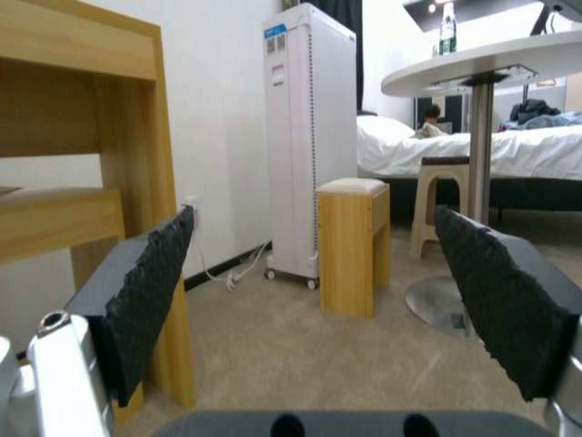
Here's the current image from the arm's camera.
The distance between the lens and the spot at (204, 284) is 161 cm.
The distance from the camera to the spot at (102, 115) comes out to 88 cm.
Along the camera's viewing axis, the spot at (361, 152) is 252 cm out.
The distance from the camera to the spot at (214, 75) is 168 cm.
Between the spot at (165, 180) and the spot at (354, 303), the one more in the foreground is the spot at (165, 180).
